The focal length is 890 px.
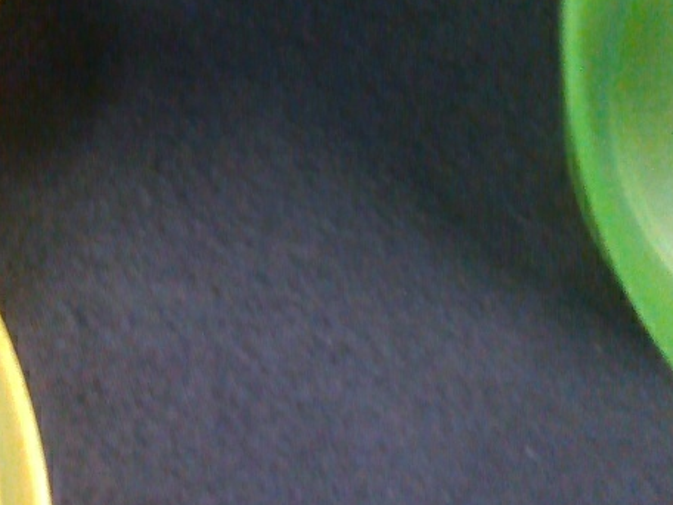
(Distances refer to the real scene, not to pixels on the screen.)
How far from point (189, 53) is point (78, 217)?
0.102ft

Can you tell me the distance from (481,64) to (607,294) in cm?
4.1

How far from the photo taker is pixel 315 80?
0.460 ft

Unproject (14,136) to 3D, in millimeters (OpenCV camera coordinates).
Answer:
(-51, -18, 140)

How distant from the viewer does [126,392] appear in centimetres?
14.0

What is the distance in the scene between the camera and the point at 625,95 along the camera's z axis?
14.0cm

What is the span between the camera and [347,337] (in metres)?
0.141

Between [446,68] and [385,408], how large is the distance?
54 millimetres

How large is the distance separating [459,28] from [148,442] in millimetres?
81

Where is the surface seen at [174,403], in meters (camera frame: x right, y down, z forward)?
(-0.025, 0.024, 0.140)

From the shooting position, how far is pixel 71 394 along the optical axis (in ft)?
0.460

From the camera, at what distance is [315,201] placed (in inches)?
5.53

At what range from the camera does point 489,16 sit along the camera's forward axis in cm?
14.0

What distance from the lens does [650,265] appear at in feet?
0.456

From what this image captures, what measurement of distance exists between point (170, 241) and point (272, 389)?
0.028 metres

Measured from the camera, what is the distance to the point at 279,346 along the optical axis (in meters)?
0.140

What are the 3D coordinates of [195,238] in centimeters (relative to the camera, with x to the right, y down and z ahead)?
(-2.2, -0.2, 14.0)

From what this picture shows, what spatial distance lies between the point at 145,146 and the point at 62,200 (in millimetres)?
15
